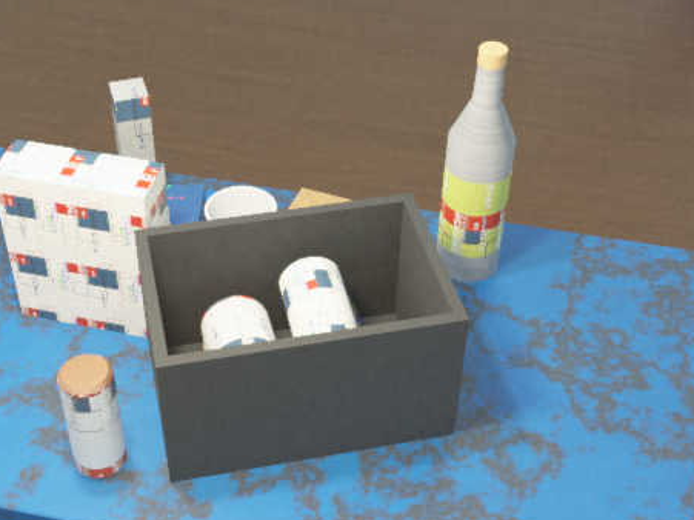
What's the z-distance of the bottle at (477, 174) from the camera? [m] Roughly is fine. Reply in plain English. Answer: 1.3 meters.
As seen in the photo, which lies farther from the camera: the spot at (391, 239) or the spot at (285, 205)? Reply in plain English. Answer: That's the spot at (285, 205).
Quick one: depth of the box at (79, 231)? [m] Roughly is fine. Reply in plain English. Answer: It's about 1.2 meters away.
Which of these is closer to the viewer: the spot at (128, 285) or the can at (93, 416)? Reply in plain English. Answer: The can at (93, 416) is the nearer one.
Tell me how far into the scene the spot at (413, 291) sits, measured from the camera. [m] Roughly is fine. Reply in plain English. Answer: The depth is 1.2 meters.
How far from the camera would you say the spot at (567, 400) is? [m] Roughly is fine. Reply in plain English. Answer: The spot at (567, 400) sits about 1.2 meters away.
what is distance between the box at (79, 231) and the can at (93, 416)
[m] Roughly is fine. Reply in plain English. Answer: Somewhere around 0.2 meters.
